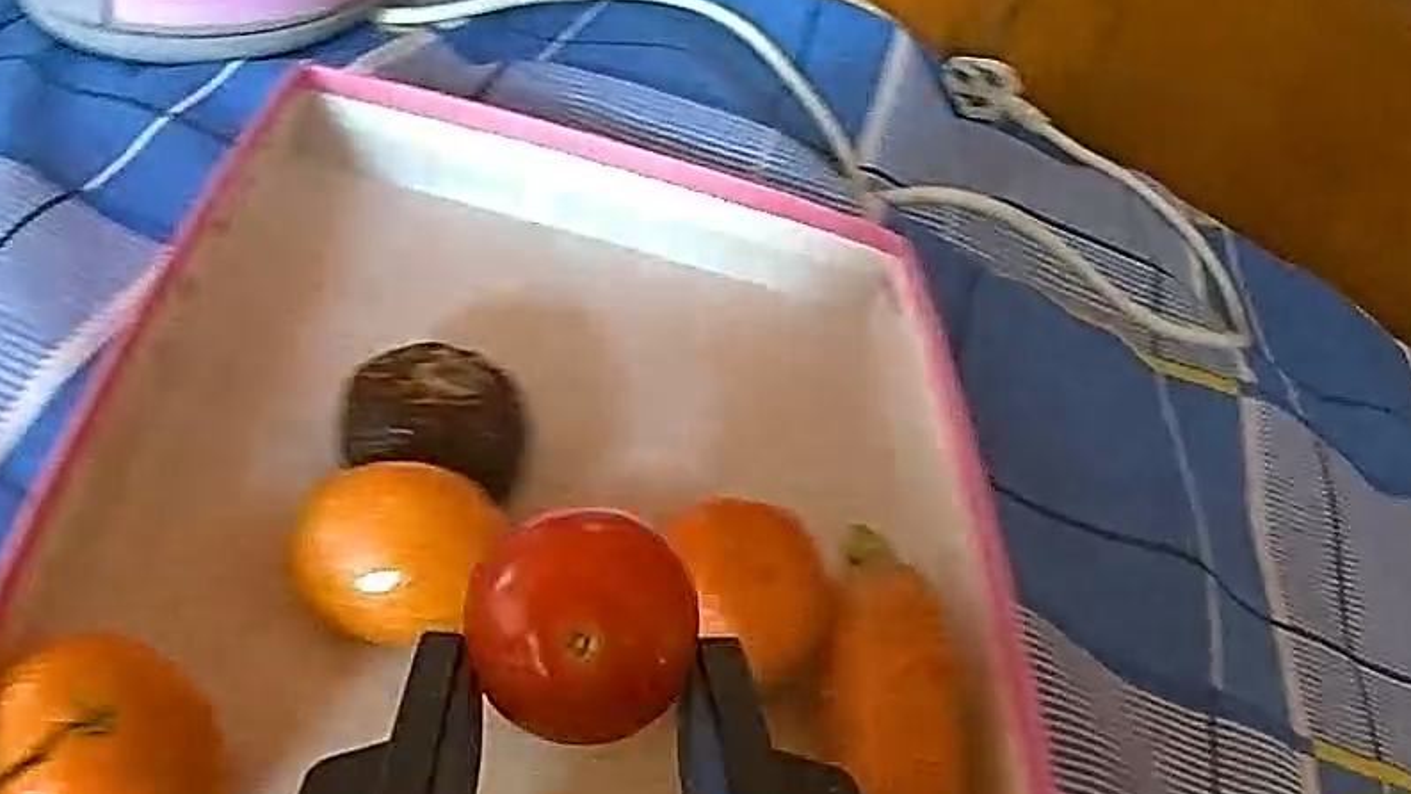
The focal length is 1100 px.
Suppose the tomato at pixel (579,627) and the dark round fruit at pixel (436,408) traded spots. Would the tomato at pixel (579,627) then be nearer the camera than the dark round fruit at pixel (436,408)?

no

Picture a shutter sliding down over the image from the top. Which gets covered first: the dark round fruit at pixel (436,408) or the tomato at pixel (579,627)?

the dark round fruit

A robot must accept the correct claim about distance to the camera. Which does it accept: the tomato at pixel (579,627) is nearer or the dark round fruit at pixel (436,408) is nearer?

the tomato is nearer

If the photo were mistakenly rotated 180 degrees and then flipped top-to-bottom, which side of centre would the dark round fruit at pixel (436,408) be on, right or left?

right

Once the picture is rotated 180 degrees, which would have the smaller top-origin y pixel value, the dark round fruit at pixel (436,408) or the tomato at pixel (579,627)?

the tomato

